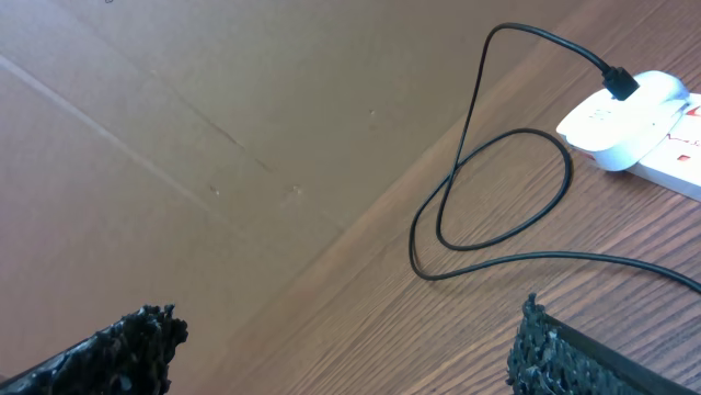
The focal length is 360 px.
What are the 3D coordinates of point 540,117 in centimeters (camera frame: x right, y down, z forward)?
(22.8, -9.2, 41.6)

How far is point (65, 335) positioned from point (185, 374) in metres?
0.270

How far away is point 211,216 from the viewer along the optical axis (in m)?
0.661

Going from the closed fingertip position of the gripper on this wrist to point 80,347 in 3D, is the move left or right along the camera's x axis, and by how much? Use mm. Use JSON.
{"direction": "left", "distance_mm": 52}

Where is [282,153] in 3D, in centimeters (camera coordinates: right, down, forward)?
(-11.3, -7.4, 61.5)

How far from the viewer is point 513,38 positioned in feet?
1.790

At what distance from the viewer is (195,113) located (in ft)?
1.933

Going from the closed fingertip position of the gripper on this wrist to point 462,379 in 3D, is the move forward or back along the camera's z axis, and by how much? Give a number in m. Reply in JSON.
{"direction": "forward", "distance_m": 0.179}

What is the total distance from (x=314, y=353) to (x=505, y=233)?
0.290 metres

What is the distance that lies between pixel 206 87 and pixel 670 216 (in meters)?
0.588

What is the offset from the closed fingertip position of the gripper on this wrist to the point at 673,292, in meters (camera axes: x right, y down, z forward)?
(0.189, 0.021, 0.109)

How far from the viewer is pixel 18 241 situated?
0.677 m

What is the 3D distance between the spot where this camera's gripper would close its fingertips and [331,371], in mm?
361

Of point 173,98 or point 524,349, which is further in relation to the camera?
point 173,98

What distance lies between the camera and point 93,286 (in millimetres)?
720

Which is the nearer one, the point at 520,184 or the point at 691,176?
the point at 691,176

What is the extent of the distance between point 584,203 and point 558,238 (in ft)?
0.120

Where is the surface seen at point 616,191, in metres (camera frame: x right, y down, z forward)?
(0.210, -0.003, 0.274)

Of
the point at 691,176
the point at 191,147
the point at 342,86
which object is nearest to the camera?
the point at 691,176

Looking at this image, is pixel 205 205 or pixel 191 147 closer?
pixel 191 147

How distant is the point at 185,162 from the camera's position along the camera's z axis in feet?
2.041

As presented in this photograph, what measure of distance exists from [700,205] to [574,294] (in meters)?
0.093

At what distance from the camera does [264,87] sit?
57.3 cm

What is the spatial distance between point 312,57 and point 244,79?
0.377ft

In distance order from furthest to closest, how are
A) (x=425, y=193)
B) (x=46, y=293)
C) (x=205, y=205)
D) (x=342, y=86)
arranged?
(x=46, y=293) → (x=205, y=205) → (x=342, y=86) → (x=425, y=193)

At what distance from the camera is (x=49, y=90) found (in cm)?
56.9

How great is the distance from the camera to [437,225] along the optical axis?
0.433 metres
